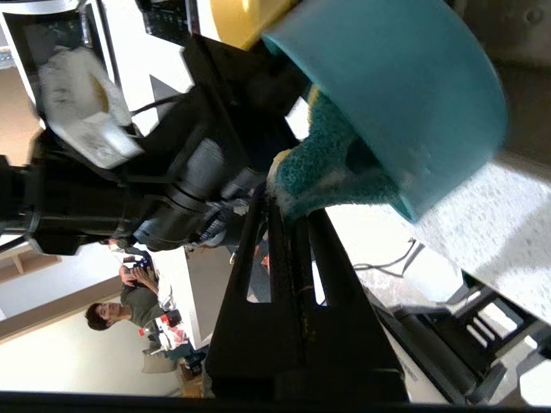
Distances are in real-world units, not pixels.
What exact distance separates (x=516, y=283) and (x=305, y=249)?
247 mm

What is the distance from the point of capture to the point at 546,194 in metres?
0.25

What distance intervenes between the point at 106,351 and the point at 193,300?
9.890 feet

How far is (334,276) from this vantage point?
0.331ft

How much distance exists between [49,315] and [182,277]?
288.6cm

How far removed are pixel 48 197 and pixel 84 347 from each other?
4282 millimetres

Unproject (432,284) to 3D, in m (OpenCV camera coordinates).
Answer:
(0.463, 0.234, 1.138)

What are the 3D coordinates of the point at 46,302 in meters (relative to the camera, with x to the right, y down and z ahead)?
(-2.526, 1.056, 3.908)

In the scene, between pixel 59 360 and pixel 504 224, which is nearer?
pixel 504 224

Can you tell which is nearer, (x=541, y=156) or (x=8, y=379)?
(x=541, y=156)

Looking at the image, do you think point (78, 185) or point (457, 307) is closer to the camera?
point (78, 185)

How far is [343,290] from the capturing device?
3.76 inches

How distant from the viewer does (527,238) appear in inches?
10.54

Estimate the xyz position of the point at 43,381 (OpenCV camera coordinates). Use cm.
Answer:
(-239.9, 181.0, 365.1)

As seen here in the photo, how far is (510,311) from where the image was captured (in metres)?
0.90

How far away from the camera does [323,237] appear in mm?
113

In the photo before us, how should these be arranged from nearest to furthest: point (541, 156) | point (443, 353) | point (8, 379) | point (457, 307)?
point (541, 156) → point (443, 353) → point (457, 307) → point (8, 379)

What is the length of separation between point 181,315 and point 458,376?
1496 mm

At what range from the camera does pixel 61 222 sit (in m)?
0.28

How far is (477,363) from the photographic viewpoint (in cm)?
66.6

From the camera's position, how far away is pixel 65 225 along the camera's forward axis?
283mm

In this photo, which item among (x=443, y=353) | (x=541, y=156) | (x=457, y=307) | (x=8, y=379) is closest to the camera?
(x=541, y=156)

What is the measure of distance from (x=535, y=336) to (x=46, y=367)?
4.24 m
